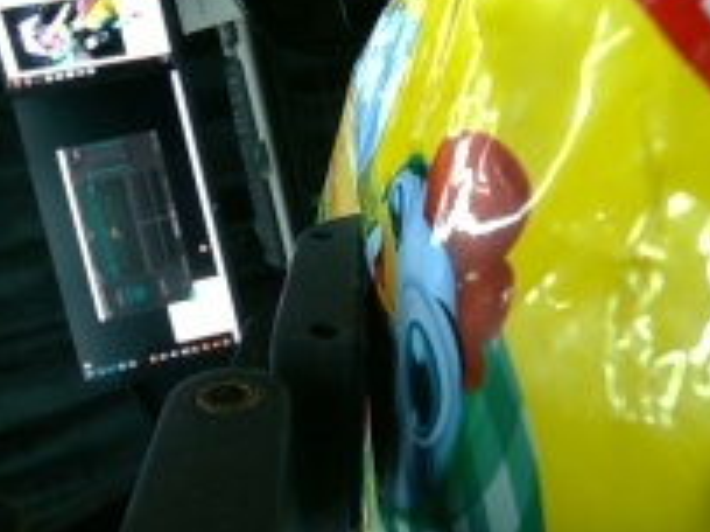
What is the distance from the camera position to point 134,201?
170.6 cm

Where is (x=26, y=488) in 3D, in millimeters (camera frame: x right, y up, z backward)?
(-933, -635, -2203)

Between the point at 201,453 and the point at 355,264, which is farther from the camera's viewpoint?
the point at 355,264

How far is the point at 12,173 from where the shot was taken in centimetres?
208.2

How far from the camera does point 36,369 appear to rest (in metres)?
2.156

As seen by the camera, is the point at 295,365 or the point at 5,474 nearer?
the point at 295,365

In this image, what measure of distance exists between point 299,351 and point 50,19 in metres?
1.723

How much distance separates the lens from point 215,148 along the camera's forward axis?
1.777m

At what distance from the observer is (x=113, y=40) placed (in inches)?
64.16

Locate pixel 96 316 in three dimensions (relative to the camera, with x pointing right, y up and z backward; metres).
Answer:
(-0.586, -0.117, -1.767)

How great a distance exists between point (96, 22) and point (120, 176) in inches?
12.61

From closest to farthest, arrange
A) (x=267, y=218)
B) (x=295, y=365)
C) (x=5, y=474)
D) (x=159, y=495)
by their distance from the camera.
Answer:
1. (x=159, y=495)
2. (x=295, y=365)
3. (x=267, y=218)
4. (x=5, y=474)

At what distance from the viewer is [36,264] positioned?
2.117 m

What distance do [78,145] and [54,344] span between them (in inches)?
27.89

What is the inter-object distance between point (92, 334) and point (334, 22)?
1.022 meters

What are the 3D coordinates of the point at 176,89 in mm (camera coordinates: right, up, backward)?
(-381, 380, -1674)

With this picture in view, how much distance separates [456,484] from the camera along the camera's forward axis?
0.077m

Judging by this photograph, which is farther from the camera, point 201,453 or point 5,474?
point 5,474

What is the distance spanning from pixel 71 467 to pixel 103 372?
577mm

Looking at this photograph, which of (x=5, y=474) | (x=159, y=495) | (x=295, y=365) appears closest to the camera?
(x=159, y=495)

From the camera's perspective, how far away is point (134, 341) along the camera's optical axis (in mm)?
1760

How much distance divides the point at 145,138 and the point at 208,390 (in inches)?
66.32

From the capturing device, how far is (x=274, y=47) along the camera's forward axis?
3.405ft
